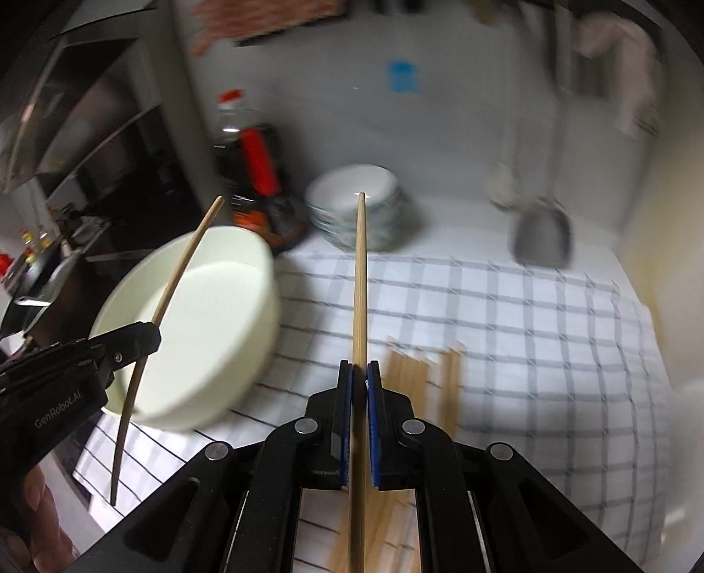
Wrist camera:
1. What's the camera depth reading for the surface at column 374, row 161?
40.2 centimetres
2. Who is nearer to the camera, the surface at column 141, row 205 or the bowl at column 204, row 333?
the bowl at column 204, row 333
3. What's the distance to the surface at column 407, row 242 from the camera position?
41.7 centimetres
